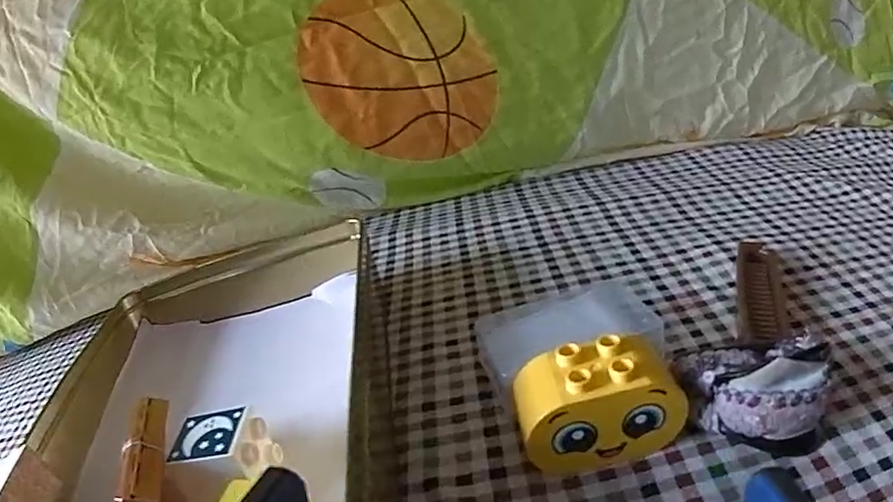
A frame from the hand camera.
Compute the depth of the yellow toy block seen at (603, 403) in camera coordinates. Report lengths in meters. 0.181
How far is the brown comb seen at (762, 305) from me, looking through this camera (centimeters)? 24.8
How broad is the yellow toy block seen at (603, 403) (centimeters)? 6.0
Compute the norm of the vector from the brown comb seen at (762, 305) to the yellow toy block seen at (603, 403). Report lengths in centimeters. 12.0
